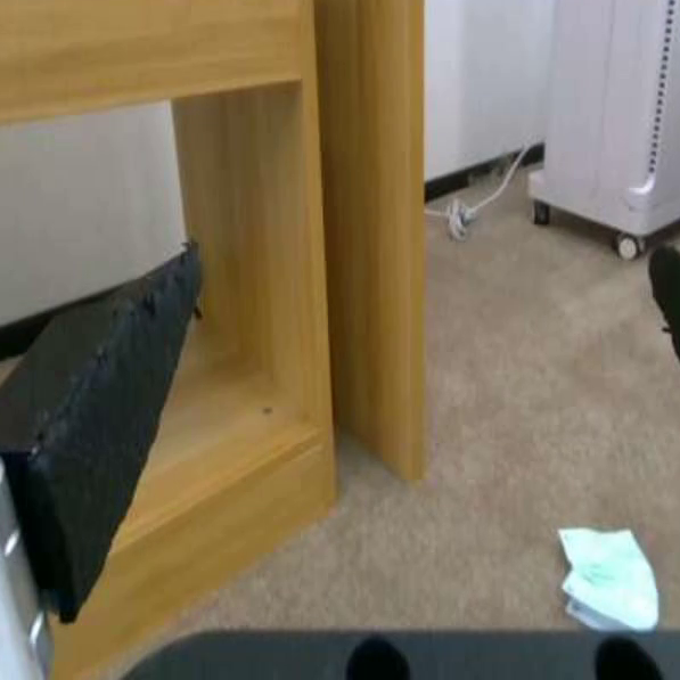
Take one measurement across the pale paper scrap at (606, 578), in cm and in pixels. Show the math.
True size ≈ 10.0 cm
Endpoints: (564, 580), (654, 577)
Size in pixels = √((654 - 564)² + (580 - 577)²) = 90 px
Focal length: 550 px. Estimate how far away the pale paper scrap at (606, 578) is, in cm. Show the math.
Depth = focal length · true size / size in pixels = 550 · 10.0 / 90 = 61.1 cm
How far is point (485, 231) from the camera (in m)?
1.474
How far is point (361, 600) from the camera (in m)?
0.615
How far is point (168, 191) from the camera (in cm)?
113.5
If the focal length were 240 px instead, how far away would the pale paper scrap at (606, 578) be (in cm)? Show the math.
Depth = focal length · true size / size in pixels = 240 · 10.0 / 90 = 26.7 cm
